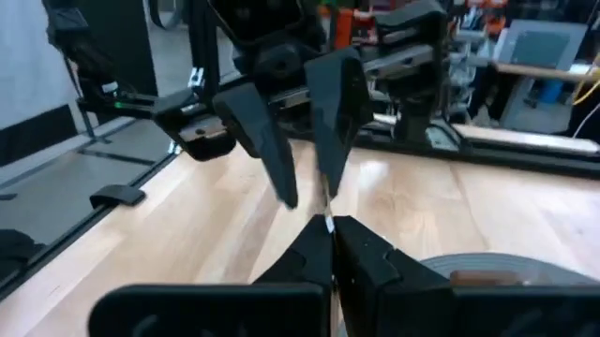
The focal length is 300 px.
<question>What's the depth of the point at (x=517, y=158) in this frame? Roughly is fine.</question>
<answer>48 cm</answer>
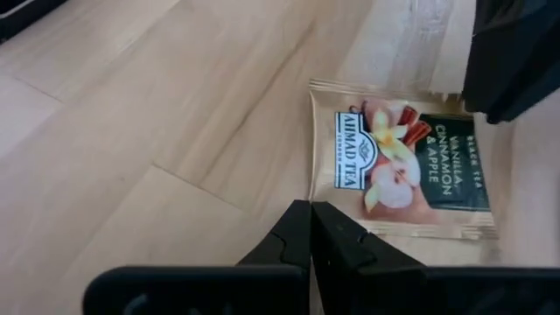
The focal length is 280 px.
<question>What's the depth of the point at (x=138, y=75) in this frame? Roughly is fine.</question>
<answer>11 cm</answer>
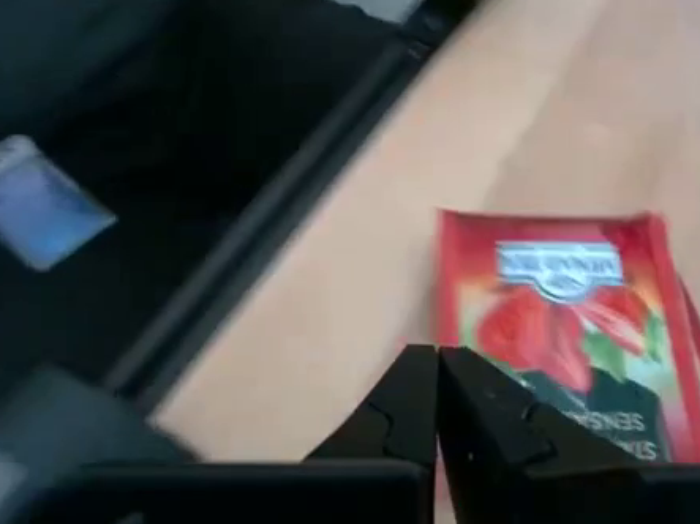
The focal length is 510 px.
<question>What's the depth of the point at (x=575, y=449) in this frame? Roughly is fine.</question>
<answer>6 cm</answer>
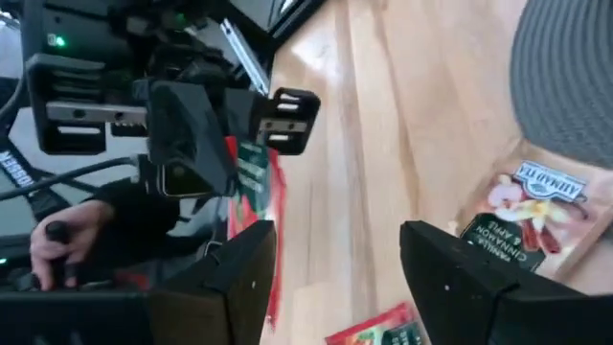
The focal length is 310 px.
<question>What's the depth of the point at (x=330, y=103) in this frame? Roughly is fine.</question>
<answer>39 cm</answer>
